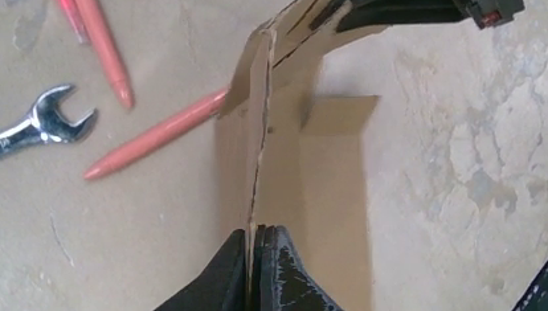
range to the spot at (534,204)	44.3 centimetres
camera depth of the spot at (102,113)	34.2 centimetres
closest between the spot at (154,140) and the spot at (445,33)	The spot at (154,140)
range the spot at (445,33) to the spot at (534,204)	15.2 centimetres
real distance the spot at (7,68) to the spot at (208,199)	13.9 centimetres
measured depth of the spot at (113,245)	34.0 centimetres
the spot at (208,199) depth	36.0 centimetres
